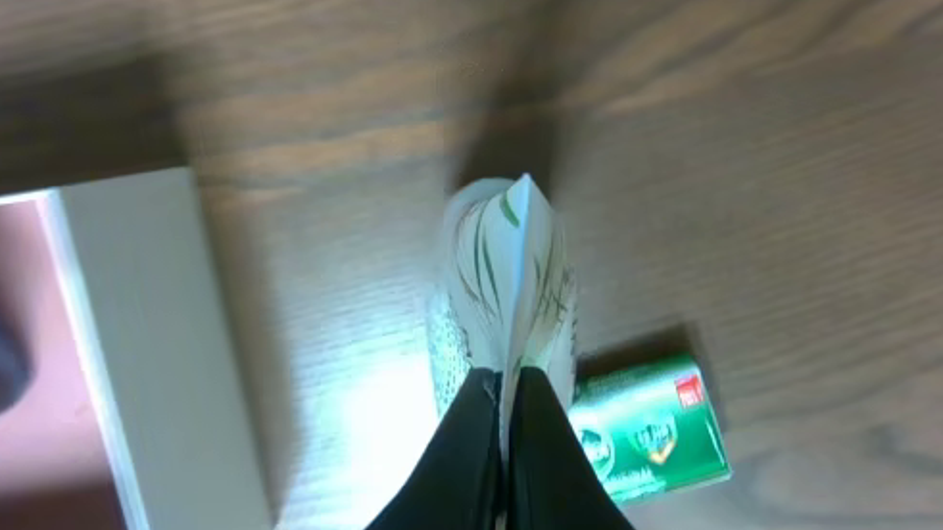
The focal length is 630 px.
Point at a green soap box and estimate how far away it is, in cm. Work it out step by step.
Position in the image: (644, 421)
Edges: (631, 369), (662, 492)
Size in the image = √((662 − 631)² + (492 − 369)²) = 127 px
Actual size ≈ 5.7 cm
Distance from the camera = focal length × actual size / size in the image = 630 × 5.7 / 127 = 28.3 cm
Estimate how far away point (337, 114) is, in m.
0.290
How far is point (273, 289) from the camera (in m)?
0.301
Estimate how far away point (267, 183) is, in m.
0.295
